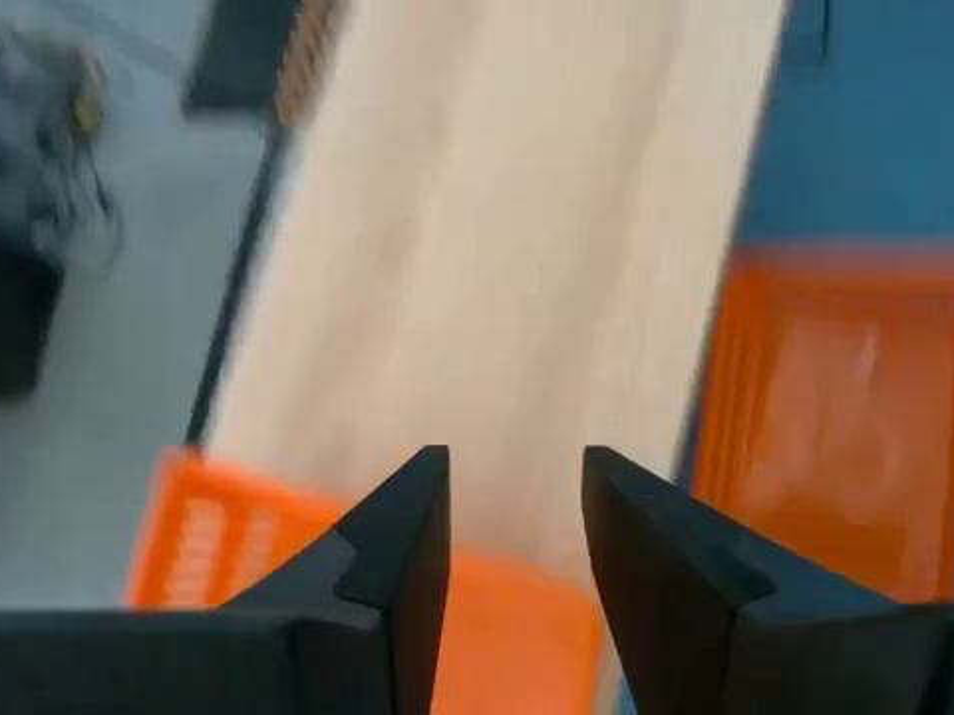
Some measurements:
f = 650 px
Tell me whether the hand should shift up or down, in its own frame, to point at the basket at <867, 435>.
Down
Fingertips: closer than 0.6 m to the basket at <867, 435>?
Yes
